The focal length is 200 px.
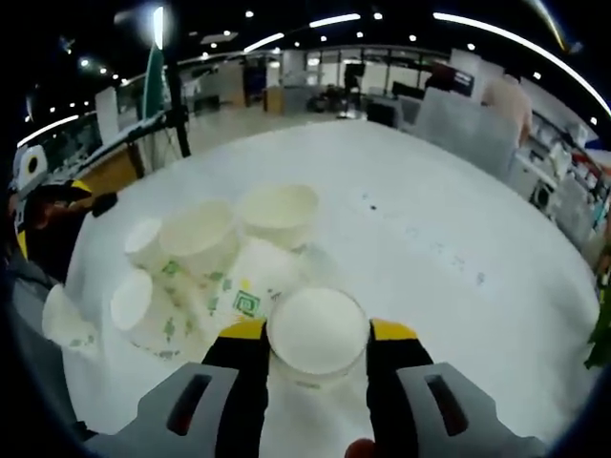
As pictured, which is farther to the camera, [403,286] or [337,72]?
[337,72]

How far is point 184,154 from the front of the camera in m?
0.579

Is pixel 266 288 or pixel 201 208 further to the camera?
pixel 201 208

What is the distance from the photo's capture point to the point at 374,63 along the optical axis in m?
3.436

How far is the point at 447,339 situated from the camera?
0.156 meters

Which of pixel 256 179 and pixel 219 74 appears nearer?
pixel 256 179

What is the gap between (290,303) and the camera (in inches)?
3.87

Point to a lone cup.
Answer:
(62,322)

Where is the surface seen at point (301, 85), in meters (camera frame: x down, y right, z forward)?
(-3.477, -0.353, 3.862)

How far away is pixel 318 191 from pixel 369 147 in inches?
12.30

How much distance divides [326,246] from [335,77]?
16.969 ft

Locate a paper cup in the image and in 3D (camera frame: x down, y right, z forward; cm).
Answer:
(317,336), at (4.9, 0.1, 8.7)

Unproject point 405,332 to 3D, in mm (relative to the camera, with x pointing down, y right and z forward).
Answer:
(52, 46, 88)

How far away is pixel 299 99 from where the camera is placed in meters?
4.002

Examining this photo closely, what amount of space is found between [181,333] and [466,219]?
44.7 cm

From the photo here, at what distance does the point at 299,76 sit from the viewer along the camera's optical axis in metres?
3.838

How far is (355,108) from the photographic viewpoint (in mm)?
4067

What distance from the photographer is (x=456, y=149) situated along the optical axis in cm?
61.7

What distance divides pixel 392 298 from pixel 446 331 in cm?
7.4
